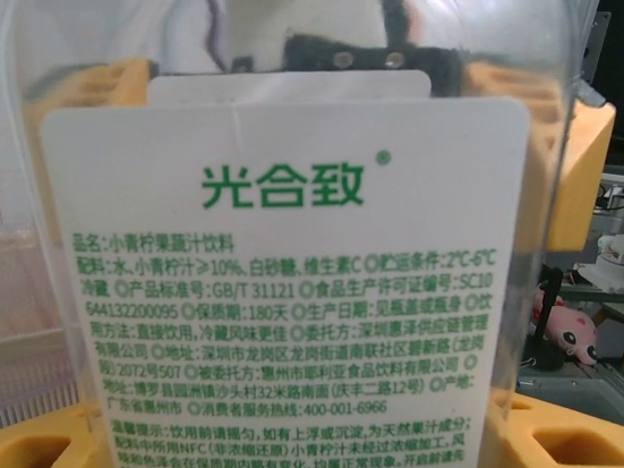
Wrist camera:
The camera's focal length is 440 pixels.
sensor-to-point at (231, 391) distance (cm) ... 6.0
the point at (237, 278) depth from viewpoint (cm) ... 5.7
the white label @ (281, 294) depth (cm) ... 5.8
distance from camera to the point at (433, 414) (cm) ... 6.3
